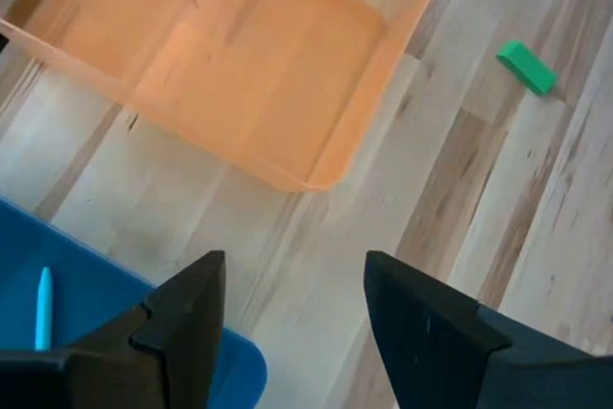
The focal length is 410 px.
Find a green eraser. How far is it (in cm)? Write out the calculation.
Pixel: (530, 70)
Opposite edges: (504, 46), (550, 89)
Span in pixels = sqrt((550 - 504)^2 + (89 - 46)^2) = 63 px
Actual span ≈ 5.1 cm
Distance from the camera = focal length * actual span / span in pixels = 410 * 5.1 / 63 = 33.2 cm
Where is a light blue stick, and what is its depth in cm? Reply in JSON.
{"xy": [44, 285], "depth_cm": 26.3}
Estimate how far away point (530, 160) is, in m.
0.322
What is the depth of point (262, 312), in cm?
28.3
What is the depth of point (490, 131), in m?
0.322
